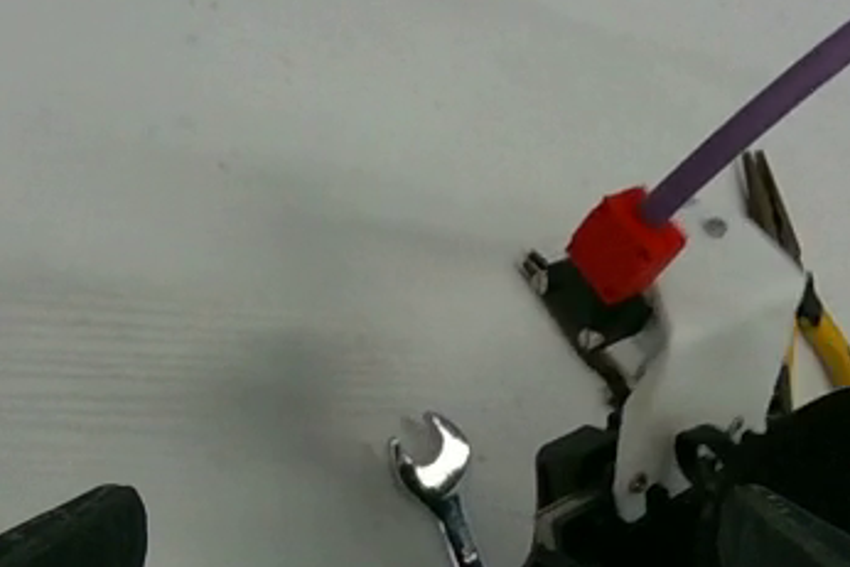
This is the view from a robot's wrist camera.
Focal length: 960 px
**Question:** If this photo were mirrored left-to-right, would the pliers at column 762, row 200 then appear to the right of the silver wrench at column 428, row 482?
**Answer:** no

**Question:** Would a robot that believes the silver wrench at column 428, row 482 is further left than the pliers at column 762, row 200 in this view be mistaken?
**Answer:** no

**Question:** In a coordinate system for this image where y increases upward, would the pliers at column 762, row 200 get a higher y value than the silver wrench at column 428, row 482?
**Answer:** yes

